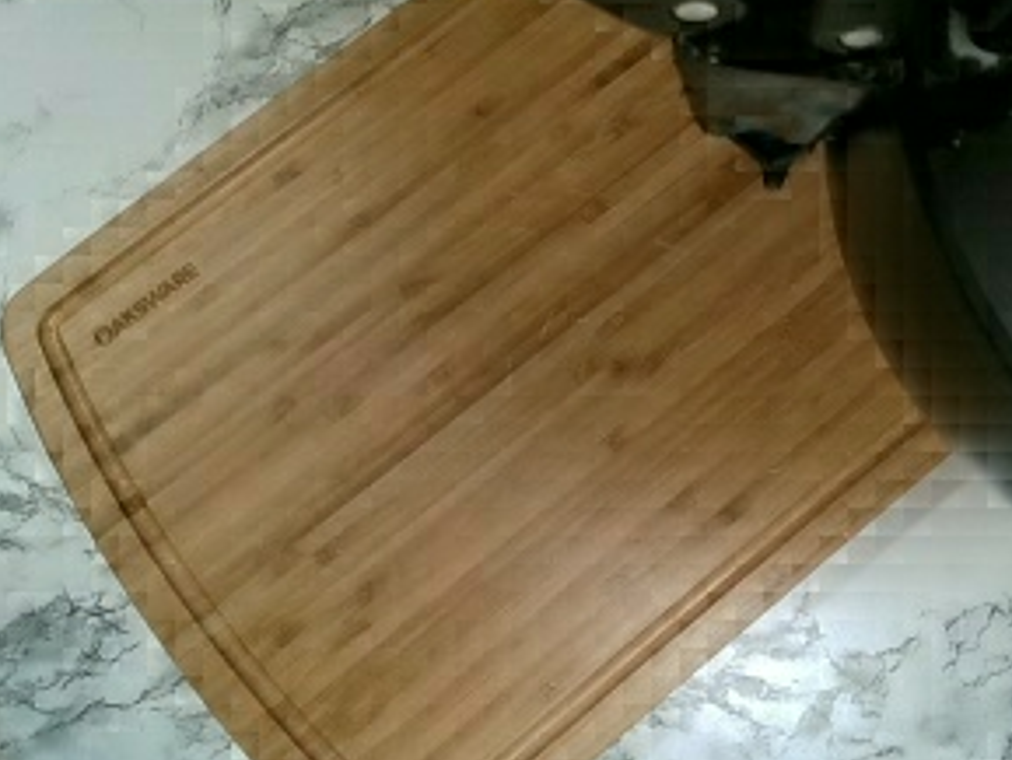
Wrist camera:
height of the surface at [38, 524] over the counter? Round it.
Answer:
Relative to the counter, the height of the surface at [38, 524] is 0 cm.
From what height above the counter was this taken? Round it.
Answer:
The lens's height over the counter is 44 cm.
